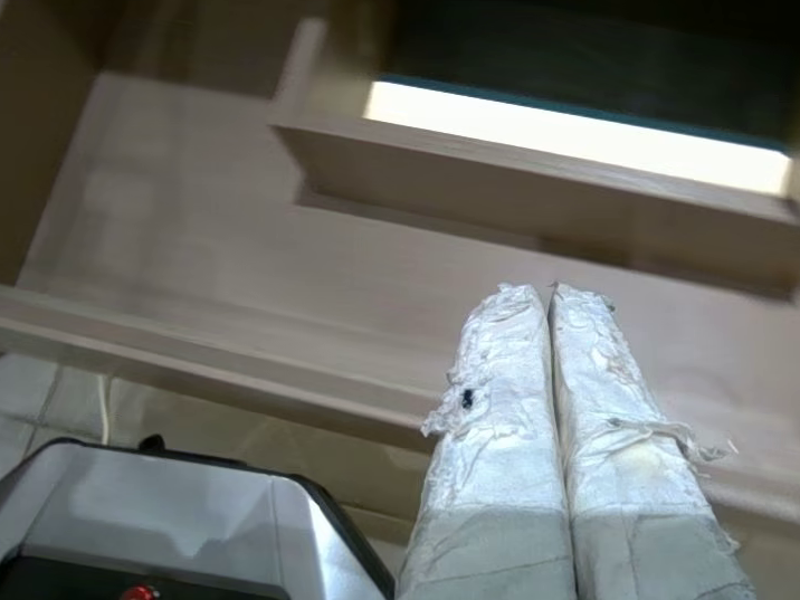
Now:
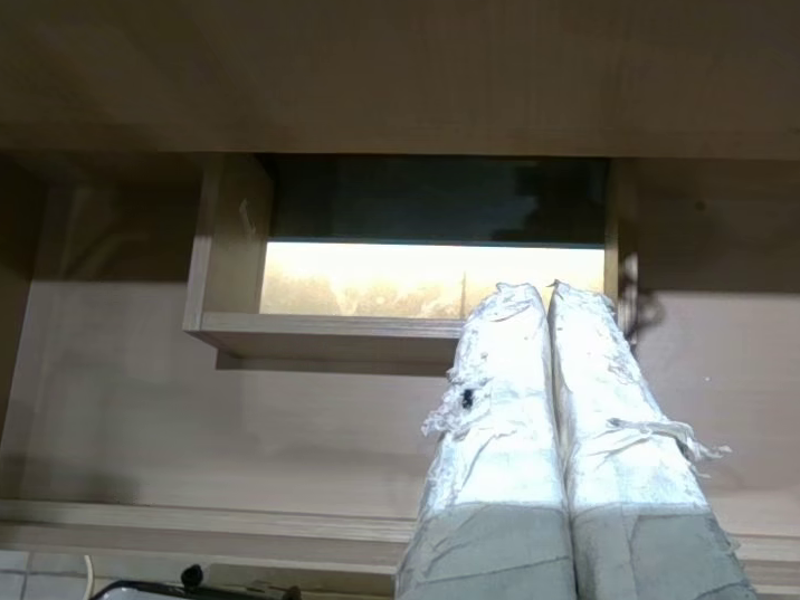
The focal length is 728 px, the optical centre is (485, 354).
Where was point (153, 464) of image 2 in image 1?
[201, 299]
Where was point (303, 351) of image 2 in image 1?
[406, 187]
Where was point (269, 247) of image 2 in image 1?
[378, 83]
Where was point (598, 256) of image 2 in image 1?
[777, 159]
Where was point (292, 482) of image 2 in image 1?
[361, 349]
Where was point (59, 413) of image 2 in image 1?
[104, 224]
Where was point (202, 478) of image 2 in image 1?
[255, 326]
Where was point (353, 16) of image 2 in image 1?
out of view
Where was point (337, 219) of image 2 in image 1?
[467, 60]
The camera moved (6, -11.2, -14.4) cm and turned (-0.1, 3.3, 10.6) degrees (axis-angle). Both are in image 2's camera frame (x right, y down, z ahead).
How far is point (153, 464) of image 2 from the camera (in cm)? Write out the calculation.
In image 1: (201, 299)
Lens distortion: small
With the camera's turn undone = (201, 299) rotated by (0.1, -3.3, -10.6) degrees = (146, 355)
Shift in y = 355 - 464 = -109 px
Pixels from centre = 355 - 354 = 1 px
Depth = (focal length * move down - pixels from centre * move ahead) / shift = (728 * (-11.2) - 1 * (-14.4)) / (-109) = (-8153.6 - (-14.4)) / (-109) = -8139.2 / (-109) = 74.7 cm
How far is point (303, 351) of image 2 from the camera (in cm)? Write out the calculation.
In image 1: (406, 187)
Lens distortion: small
With the camera's turn undone = (406, 187) rotated by (0.1, -3.3, -10.6) degrees = (334, 206)
Shift in y = 206 - 351 = -145 px
Pixels from centre = 206 - 354 = -148 px
Depth = (focal length * move down - pixels from centre * move ahead) / shift = (728 * (-11.2) - (-148) * (-14.4)) / (-145) = (-8153.6 - 2131.2) / (-145) = -10284.8 / (-145) = 70.9 cm
